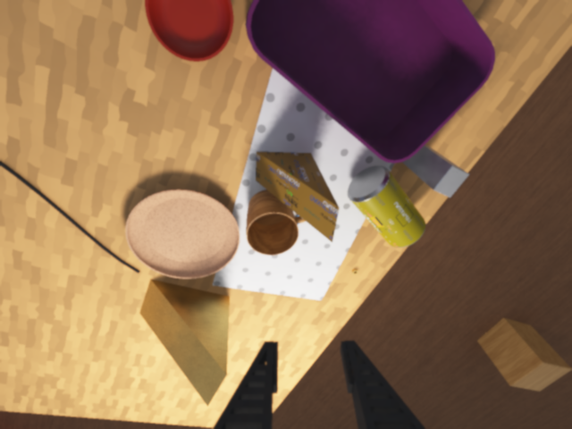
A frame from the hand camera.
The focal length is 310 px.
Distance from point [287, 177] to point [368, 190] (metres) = 0.117 m
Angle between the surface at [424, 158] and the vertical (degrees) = 0 deg
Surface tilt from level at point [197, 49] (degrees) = 39 deg
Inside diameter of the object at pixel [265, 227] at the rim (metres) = 0.069 m
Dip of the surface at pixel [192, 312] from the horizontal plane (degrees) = 90 deg
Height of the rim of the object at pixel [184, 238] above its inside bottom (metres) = 0.016 m
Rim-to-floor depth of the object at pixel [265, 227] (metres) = 0.068 m
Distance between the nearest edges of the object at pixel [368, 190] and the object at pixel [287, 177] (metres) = 0.055 m
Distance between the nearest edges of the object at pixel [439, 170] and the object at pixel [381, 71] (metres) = 0.037 m
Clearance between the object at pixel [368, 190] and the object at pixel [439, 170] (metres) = 0.024 m
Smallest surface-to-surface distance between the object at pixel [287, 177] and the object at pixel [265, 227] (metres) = 0.011 m
